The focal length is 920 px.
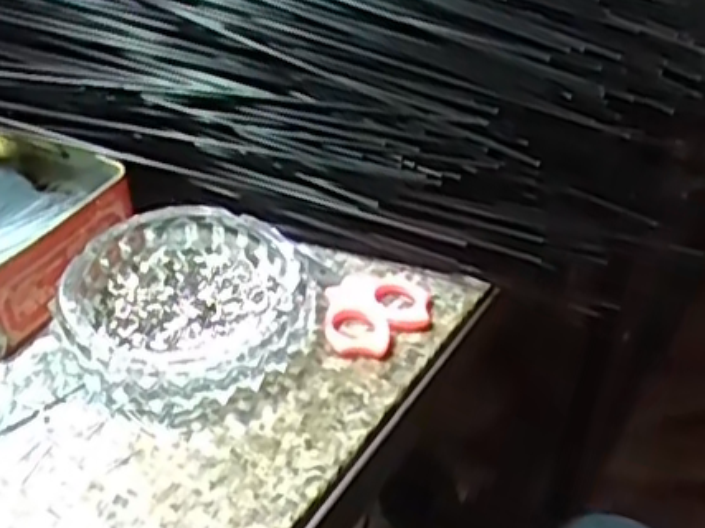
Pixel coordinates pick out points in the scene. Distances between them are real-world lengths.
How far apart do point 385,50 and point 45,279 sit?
0.711ft

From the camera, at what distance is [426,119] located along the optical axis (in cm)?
48.6

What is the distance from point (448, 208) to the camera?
19.09 inches

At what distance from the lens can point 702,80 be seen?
516mm

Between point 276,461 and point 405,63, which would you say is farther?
point 405,63

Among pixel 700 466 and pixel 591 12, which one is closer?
pixel 591 12

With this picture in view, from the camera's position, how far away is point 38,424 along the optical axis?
41.5cm

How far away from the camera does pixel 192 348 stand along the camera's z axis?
1.428ft

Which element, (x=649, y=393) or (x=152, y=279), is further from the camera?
(x=649, y=393)

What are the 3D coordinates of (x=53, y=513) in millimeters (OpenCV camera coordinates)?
(-124, 104, 378)

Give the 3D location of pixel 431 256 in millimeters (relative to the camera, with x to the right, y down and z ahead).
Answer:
(42, -4, 488)

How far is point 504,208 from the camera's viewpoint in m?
0.501

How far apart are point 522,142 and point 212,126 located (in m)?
0.167

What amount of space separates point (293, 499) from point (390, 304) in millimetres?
130

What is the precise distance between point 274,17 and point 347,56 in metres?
0.052

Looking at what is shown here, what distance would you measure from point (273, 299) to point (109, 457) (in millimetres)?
110

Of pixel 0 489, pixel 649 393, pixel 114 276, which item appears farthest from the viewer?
pixel 649 393

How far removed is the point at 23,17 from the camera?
1.684ft

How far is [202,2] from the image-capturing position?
0.524 meters

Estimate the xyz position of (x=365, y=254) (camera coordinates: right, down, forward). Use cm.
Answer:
(0.7, -0.5, 50.6)

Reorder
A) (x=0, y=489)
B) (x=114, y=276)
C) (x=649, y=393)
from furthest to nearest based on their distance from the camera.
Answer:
1. (x=649, y=393)
2. (x=114, y=276)
3. (x=0, y=489)

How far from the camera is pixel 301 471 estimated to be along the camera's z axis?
1.298 ft

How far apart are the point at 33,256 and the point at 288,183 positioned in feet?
0.449
